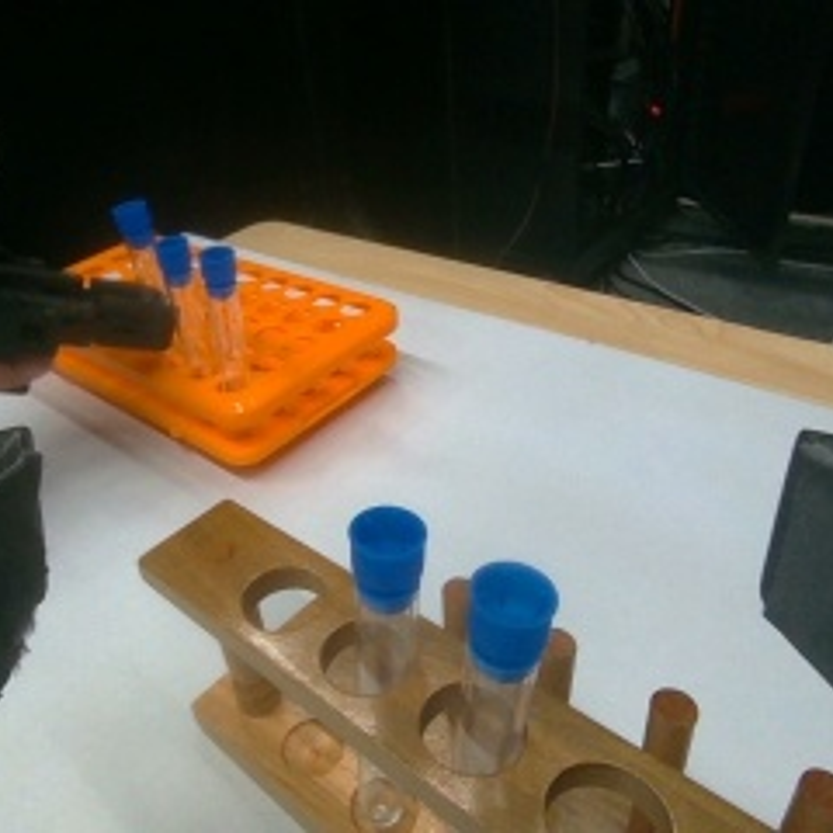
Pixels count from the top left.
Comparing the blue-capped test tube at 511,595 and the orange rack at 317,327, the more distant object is the orange rack.
